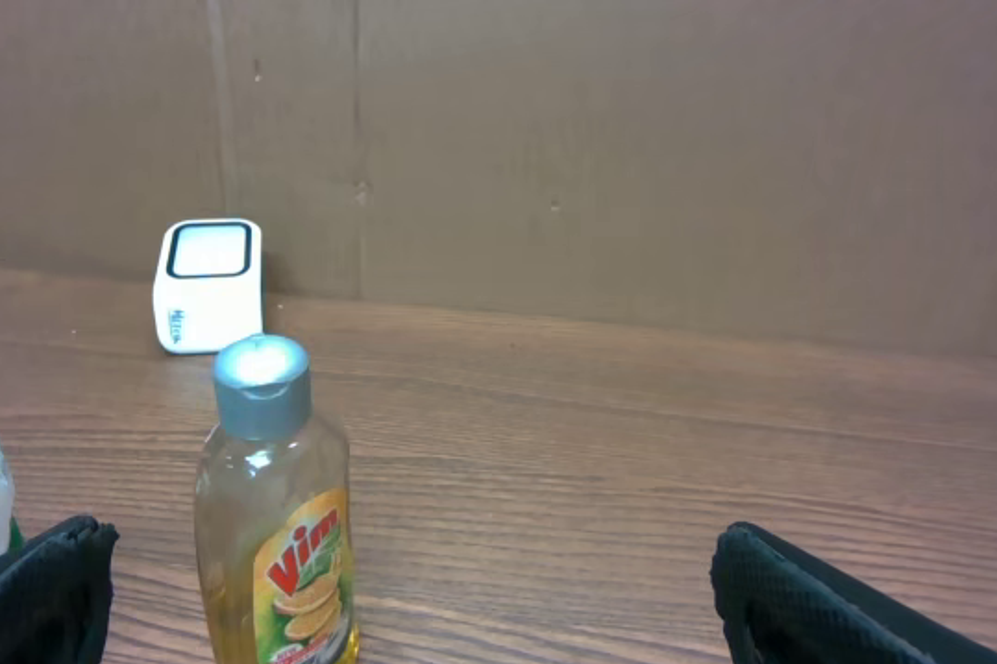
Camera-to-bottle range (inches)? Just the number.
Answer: 7.8
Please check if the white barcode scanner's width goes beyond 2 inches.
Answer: Yes.
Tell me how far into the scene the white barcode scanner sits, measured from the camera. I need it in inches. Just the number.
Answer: 20.2
